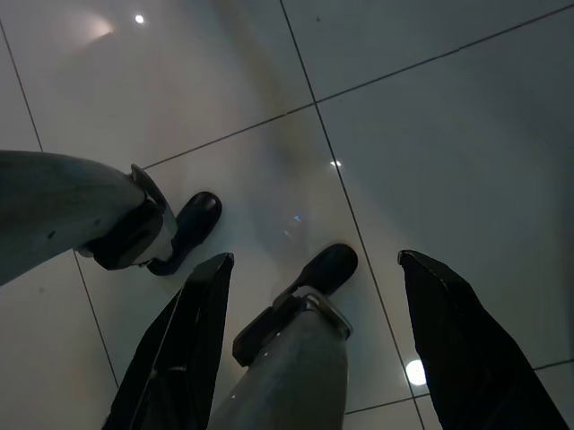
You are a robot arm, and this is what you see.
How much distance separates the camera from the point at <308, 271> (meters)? The depth is 0.644 meters.
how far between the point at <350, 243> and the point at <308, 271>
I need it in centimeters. Around 9.3 centimeters, point to point.
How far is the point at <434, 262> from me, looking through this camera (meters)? Approximately 0.098 meters.
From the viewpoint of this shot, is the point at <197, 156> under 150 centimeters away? Yes
